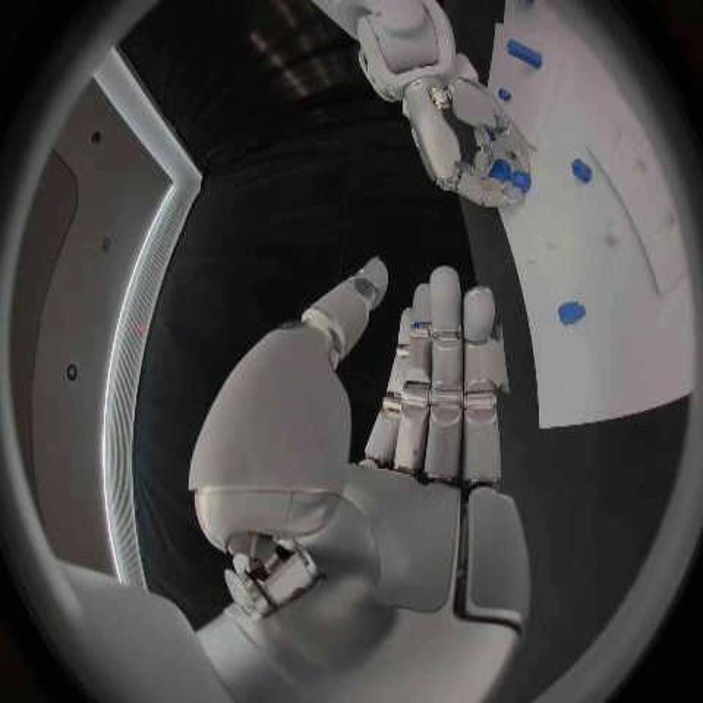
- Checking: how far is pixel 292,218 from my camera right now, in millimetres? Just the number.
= 906
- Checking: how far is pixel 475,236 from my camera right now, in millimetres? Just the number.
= 373
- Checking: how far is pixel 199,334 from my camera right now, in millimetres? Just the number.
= 895
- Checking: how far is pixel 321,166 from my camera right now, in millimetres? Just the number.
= 960
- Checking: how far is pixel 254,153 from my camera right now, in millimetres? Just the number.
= 1242
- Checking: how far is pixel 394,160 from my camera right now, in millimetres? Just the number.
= 855
